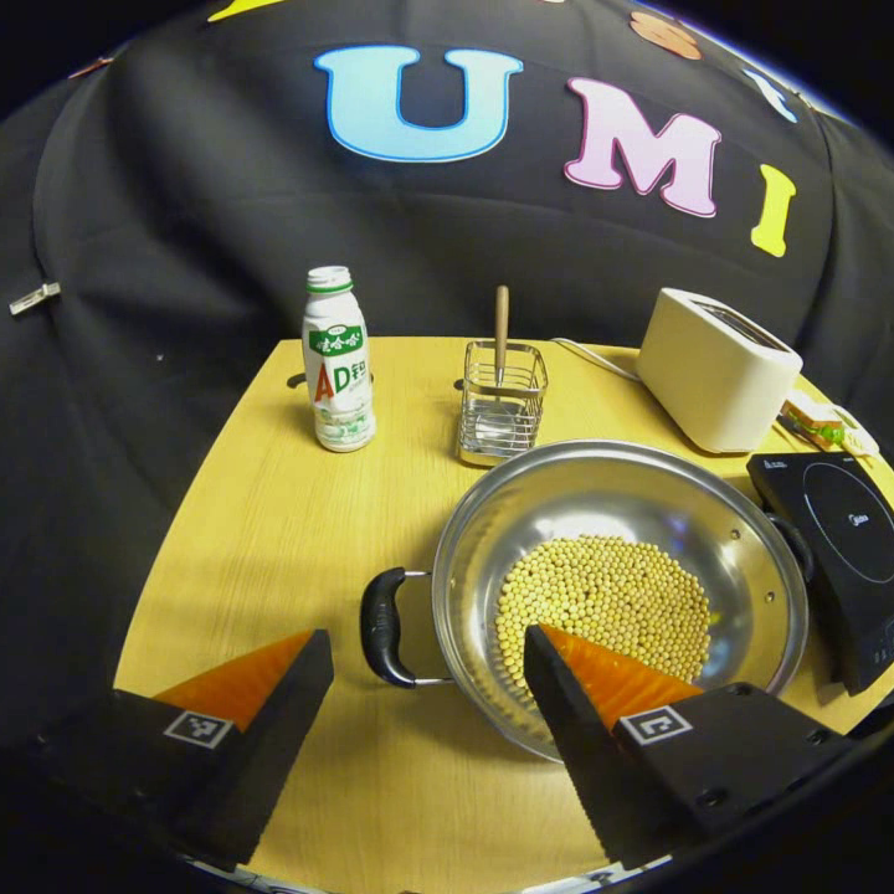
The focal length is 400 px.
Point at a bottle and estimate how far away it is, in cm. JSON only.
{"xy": [338, 360], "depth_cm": 32.9}
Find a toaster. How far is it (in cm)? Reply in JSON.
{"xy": [717, 369], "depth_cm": 35.5}
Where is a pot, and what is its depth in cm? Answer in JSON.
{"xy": [617, 584], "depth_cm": 26.8}
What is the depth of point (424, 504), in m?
0.341
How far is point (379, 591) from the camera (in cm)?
20.1
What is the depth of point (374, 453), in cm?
39.4
